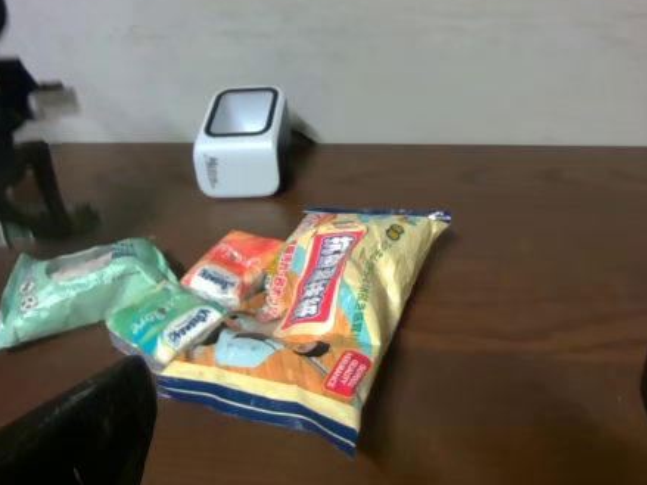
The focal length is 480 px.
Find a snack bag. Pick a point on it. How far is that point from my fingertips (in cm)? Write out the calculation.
Where the fingertips would meet: pixel (386, 393), depth ~ 9.5 cm
Snack bag: pixel (62, 292), depth ~ 33.5 cm
Ahead = object depth - fingertip depth = 33.5 - 9.5 = 24.0 cm
Right of the fingertips ~ -23.0 cm
Down from the fingertips ~ 1.8 cm
Straight-line distance = sqrt(ahead**2 + right**2 + down**2) = sqrt(24.0**2 + (-23.0)**2 + 1.8**2) = 33.3 cm
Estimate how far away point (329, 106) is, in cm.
60.7
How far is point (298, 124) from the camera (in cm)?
62.5
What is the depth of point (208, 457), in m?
0.262
